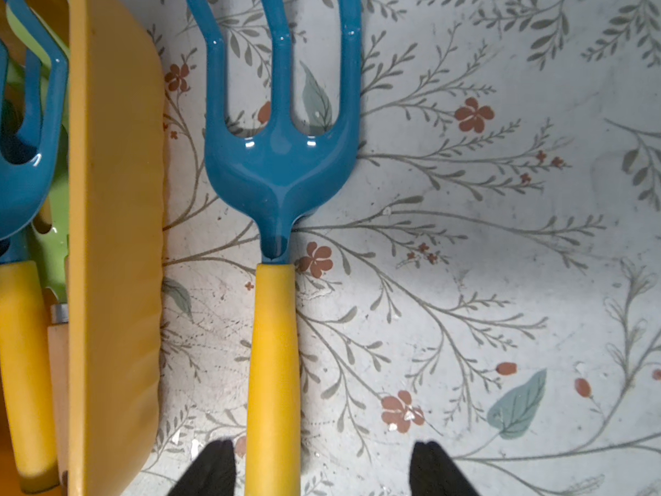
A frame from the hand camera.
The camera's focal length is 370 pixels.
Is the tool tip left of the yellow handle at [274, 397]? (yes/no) No
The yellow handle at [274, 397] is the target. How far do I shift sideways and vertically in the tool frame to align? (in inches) left 1.0 / down 1.5
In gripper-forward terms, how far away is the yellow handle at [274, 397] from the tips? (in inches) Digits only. 2.2
